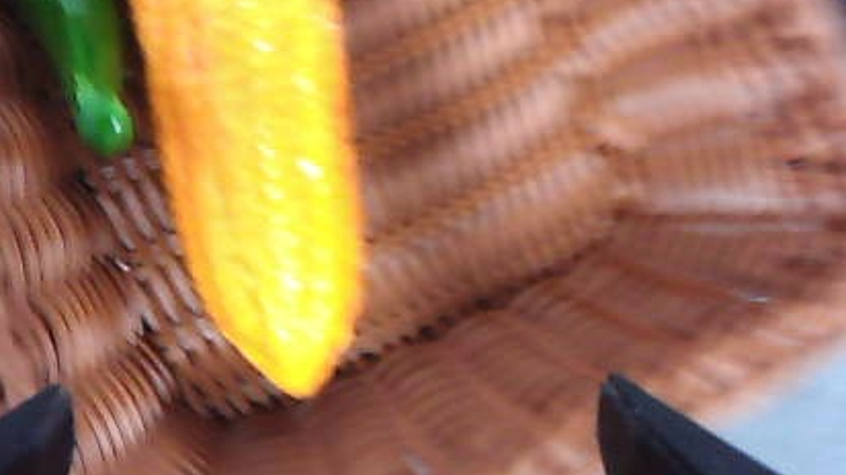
Taken left-right from the claw, the basket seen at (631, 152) is located eight centimetres right.
Ignoring sideways offset, the basket is ahead of the fingertips along the tool axis by thirteen centimetres.
